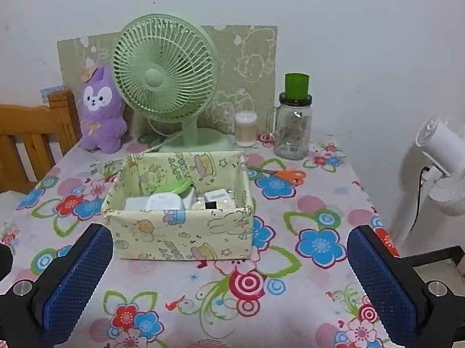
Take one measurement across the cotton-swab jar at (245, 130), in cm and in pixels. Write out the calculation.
Actual size ≈ 8.9 cm
Edges: (245, 111), (245, 147)
Size in the image = 147 - 111 = 36 px
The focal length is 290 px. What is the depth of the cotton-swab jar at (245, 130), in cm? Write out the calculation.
Distance = focal length × actual size / size in the image = 290 × 8.9 / 36 = 71.7 cm
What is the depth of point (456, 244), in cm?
104.9
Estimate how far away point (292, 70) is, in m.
0.70
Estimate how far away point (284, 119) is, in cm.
61.0
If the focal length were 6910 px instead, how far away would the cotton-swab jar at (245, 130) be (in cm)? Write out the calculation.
Distance = focal length × actual size / size in the image = 6910 × 8.9 / 36 = 1708.3 cm
